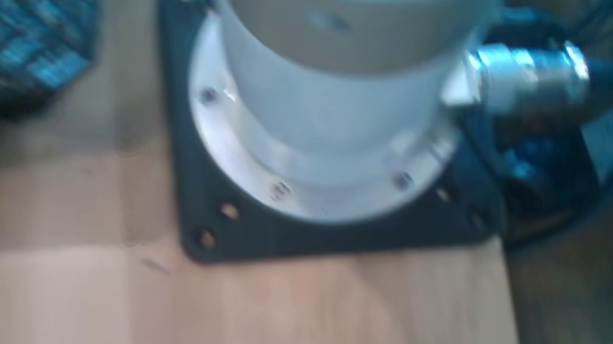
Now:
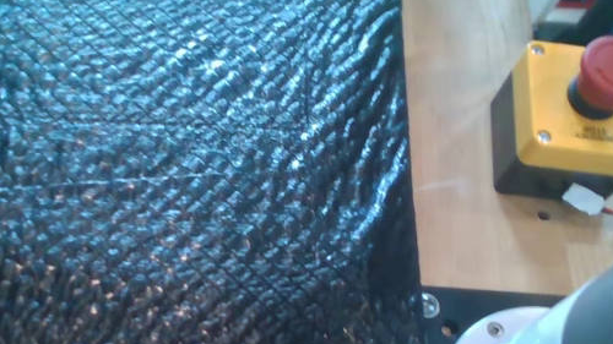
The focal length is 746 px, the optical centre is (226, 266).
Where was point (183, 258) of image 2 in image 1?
out of view
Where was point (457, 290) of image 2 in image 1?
out of view
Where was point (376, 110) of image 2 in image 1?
out of view
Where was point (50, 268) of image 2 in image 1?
out of view
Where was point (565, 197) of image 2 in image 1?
out of view
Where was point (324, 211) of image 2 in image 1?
out of view
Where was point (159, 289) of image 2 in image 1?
out of view
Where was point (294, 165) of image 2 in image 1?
out of view
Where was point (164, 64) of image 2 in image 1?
out of view
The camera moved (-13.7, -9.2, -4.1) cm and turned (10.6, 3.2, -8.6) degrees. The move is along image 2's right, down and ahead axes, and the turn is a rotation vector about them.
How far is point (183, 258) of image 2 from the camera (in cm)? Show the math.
Same point in image 1: out of view, so can't triangulate
Depth by eye ≈ 32.4 cm
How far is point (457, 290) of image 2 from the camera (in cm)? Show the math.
Same point in image 1: out of view, so can't triangulate
Depth by eye ≈ 43.0 cm
